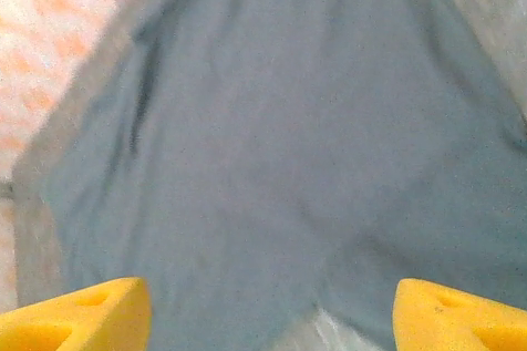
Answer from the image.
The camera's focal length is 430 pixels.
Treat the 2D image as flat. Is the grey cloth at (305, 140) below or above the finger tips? above
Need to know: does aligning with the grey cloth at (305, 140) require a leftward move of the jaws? no
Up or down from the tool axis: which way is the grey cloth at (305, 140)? down
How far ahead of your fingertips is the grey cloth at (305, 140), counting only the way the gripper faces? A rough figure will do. 0.27 metres
